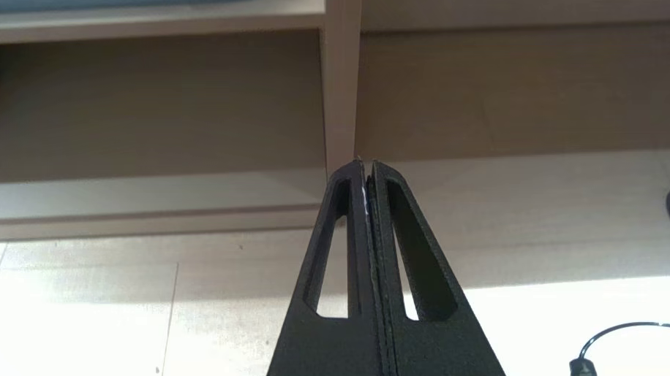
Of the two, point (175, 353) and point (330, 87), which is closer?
point (330, 87)

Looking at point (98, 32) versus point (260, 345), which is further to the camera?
point (260, 345)

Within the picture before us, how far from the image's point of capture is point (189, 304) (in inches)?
29.66

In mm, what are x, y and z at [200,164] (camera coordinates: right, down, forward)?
(-232, -41, 818)

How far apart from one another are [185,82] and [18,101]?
0.32 m

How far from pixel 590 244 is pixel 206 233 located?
2.169ft

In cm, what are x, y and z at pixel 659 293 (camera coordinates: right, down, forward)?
(52.0, 17.0, 76.6)

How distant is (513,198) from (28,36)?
2.521ft

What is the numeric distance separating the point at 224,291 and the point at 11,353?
1.092 feet

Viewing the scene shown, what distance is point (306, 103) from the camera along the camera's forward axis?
89.6cm

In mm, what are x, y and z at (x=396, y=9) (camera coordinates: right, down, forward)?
(140, -406, 1084)

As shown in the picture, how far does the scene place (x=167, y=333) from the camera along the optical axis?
2.384 feet

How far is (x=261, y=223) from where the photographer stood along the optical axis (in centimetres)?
81.1

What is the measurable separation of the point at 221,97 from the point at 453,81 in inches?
19.40

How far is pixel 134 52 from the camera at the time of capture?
976 mm

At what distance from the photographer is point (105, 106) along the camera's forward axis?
894 mm

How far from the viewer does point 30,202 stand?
0.78 metres

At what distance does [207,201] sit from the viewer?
30.58 inches

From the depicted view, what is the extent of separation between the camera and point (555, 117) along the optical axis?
97.8 centimetres

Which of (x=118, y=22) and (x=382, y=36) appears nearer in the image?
(x=118, y=22)

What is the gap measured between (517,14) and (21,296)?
1153 millimetres

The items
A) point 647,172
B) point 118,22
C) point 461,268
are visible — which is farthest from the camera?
point 647,172

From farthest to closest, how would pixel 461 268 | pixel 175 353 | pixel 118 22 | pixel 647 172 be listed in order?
pixel 647 172 > pixel 461 268 > pixel 175 353 > pixel 118 22
